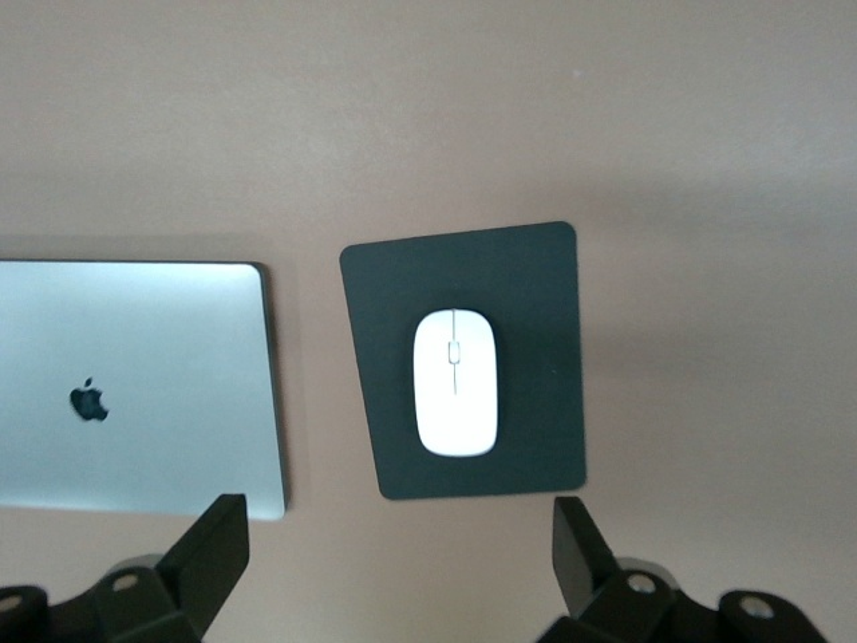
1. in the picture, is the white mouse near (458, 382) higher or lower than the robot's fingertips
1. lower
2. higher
2
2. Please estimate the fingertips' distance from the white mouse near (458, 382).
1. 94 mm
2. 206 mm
2
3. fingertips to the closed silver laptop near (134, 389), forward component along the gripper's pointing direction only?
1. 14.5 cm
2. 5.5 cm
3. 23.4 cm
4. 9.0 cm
3
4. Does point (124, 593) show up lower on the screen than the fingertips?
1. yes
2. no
1
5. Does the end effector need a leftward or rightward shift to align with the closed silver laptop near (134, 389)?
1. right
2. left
2
